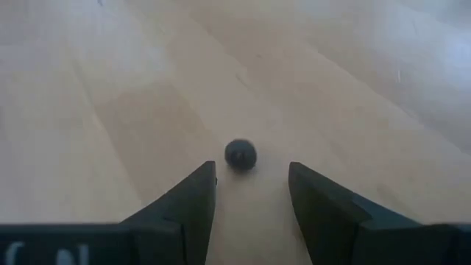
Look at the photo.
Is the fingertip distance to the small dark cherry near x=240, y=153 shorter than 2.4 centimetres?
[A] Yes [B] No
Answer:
A
